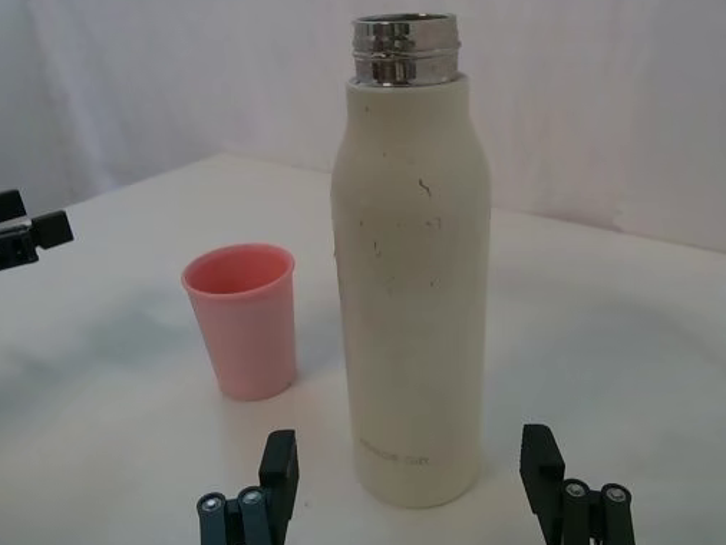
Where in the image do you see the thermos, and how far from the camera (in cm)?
(411, 326), 23.1 cm
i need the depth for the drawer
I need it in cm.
drawer not visible
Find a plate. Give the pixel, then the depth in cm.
not in view
